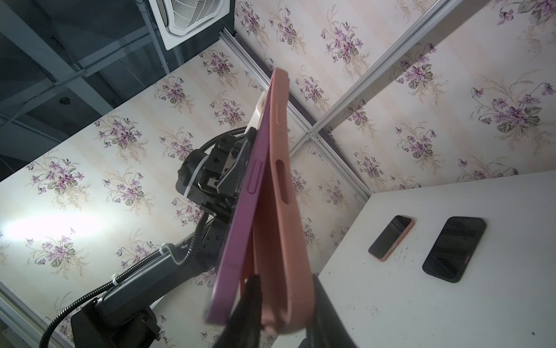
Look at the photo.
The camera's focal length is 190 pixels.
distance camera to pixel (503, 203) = 417mm
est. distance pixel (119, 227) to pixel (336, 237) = 809mm
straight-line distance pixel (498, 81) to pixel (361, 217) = 543mm
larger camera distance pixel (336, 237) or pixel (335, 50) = pixel (336, 237)
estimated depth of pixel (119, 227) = 639mm
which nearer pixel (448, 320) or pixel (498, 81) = pixel (448, 320)
